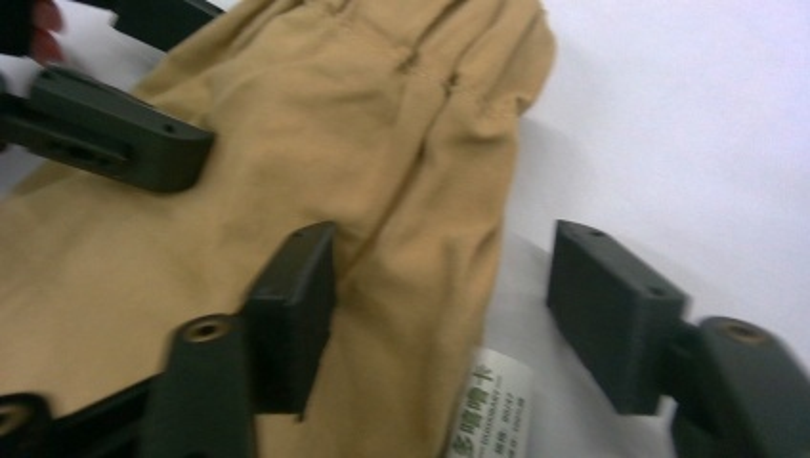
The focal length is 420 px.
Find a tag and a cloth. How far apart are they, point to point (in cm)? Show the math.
Tag: at (490, 432), depth ≈ 8.2 cm
Cloth: at (362, 98), depth ≈ 10.7 cm
Gap across the image ≈ 7.9 cm
Depth gap = 10.7 − 8.2 = 2.5 cm
Total distance = √(gap across the image² + depth gap²) = √(7.9² + 2.5²) = 8.3 cm
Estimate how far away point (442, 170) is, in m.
0.100
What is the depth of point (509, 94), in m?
0.106
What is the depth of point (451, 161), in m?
0.100
